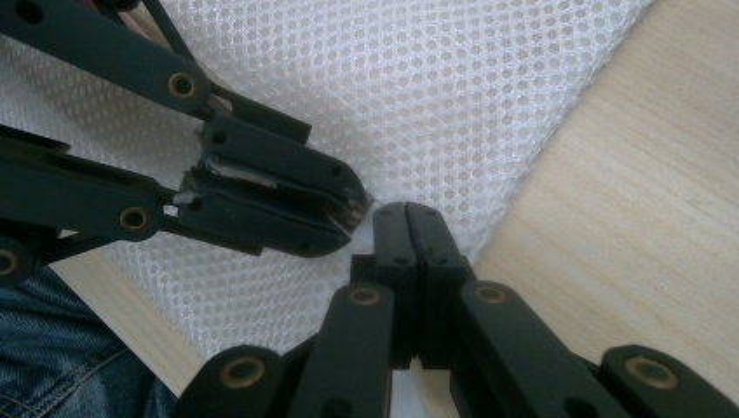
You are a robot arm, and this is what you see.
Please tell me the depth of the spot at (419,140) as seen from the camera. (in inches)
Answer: 4.3
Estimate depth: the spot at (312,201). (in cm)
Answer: 10.2
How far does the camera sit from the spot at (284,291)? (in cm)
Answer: 11.6
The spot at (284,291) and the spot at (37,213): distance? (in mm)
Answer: 64
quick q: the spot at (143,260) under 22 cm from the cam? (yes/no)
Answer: Yes
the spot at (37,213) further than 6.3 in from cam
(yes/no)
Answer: No
